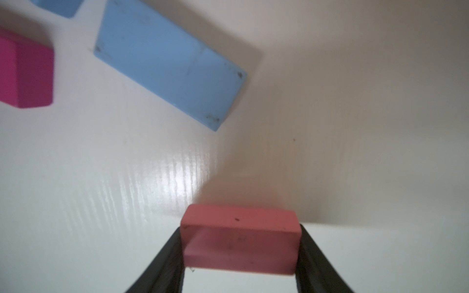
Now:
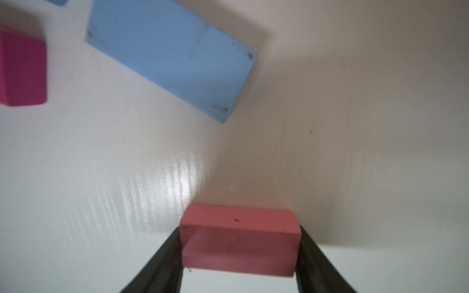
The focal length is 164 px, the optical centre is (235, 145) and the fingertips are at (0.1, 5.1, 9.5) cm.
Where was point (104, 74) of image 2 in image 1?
[107, 82]
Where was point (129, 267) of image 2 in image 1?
[125, 258]
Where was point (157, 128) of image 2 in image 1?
[156, 132]
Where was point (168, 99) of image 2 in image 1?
[166, 107]
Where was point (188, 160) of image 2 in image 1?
[183, 161]
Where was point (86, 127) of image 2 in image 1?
[89, 128]
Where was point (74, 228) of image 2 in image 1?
[74, 221]
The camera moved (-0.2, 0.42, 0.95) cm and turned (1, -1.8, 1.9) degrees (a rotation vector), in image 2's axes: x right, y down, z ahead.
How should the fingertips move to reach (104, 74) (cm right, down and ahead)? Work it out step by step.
In image 1: (107, 82)
Lens distortion: small
Without the rotation = (107, 82) rotated by (-1, 1.8, -1.9) degrees = (114, 91)
Disparity in y = 91 - 74 = 17 px
Pixels from centre = 91 - 145 = -54 px
Depth = (focal length * move down - pixels from centre * move ahead) / disparity = (164 * 0.42 - (-54) * 0.95) / 17 = (68.88 - (-51.3)) / 17 = 120.18 / 17 = 7.1 cm
Right of the camera: about -5.7 cm
Down from the camera: about -2.8 cm
Offset = (right, down, depth) - fingertips = (-5.7, -2.8, 7.1) - (0.1, 5.1, 9.5) = (-5.8, -7.9, -2.4) cm
Between the fingers? no
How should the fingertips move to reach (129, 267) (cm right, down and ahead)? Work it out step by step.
In image 1: (125, 258)
Lens distortion: small
Without the rotation = (125, 258) rotated by (-1, 1.8, -1.9) degrees = (135, 263)
Disparity in x = 135 - 129 = 6 px, too small to triangulate
Depth: about 10.6 cm
Right of the camera: about -6.9 cm
Down from the camera: about 7.4 cm
Offset = (right, down, depth) - fingertips = (-6.9, 7.4, 10.6) - (0.1, 5.1, 9.5) = (-7.0, 2.3, 1.1) cm
Between the fingers? no
